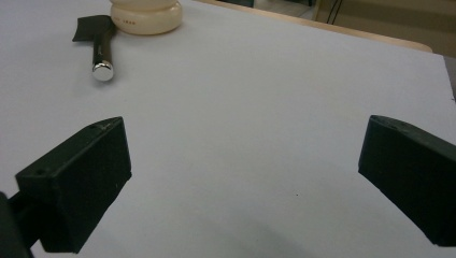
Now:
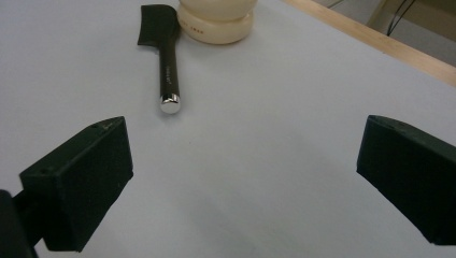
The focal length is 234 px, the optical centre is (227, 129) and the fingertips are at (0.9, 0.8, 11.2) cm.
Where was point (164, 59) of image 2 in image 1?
[96, 43]
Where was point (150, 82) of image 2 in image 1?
[85, 66]
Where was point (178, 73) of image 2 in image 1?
[114, 57]
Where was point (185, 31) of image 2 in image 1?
[120, 29]
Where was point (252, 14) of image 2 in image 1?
[180, 6]
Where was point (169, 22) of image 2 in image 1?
[103, 23]
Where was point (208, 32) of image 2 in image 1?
[139, 22]
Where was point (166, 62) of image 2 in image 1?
[98, 43]
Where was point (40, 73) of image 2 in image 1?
out of view
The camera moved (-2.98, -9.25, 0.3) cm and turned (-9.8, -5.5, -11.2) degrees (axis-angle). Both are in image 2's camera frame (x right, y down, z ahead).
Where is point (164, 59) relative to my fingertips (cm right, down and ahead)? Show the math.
In image 1: (96, 43)
Lens distortion: small
With the camera's turn undone = (96, 43) rotated by (9.8, 5.5, 11.2) degrees = (137, -24)
Parallax in y = -24 - 59 = -83 px
Pixels from centre = -24 - 129 = -153 px
Depth = (focal length * move down - pixels from centre * move ahead) / parallax = (234 * (-9.25) - (-153) * 0.3) / (-83) = (-2164.5 - (-45.9)) / (-83) = -2118.6 / (-83) = 25.5 cm
Right of the camera = (x - centre x) * depth / focal length = (164 - 227) * 25.5 / 234 = -6.9 cm
Down from the camera = (y - centre y) * depth / focal length = (59 - 129) * 25.5 / 234 = -7.6 cm
From the fingertips = (right, down, depth) - fingertips = (-6.9, -7.6, 25.5) - (0.9, 0.8, 11.2) = (-7.8, -8.4, 14.3) cm
Between the fingers? no
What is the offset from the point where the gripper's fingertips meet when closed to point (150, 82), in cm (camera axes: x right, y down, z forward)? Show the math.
In image 1: (85, 66)
Lens distortion: small
With the camera's turn undone = (85, 66) rotated by (9.8, 5.5, 11.2) degrees = (124, 0)
Parallax in y = 0 - 82 = -82 px
Pixels from centre = 0 - 129 = -129 px
Depth = (focal length * move down - pixels from centre * move ahead) / parallax = (234 * (-9.25) - (-129) * 0.3) / (-82) = (-2164.5 - (-38.7)) / (-82) = -2125.8 / (-82) = 25.9 cm
Right of the camera = (x - centre x) * depth / focal length = (150 - 227) * 25.9 / 234 = -8.5 cm
Down from the camera = (y - centre y) * depth / focal length = (82 - 129) * 25.9 / 234 = -5.2 cm
From the fingertips = (right, down, depth) - fingertips = (-8.5, -5.2, 25.9) - (0.9, 0.8, 11.2) = (-9.4, -6.0, 14.7) cm
Between the fingers? no
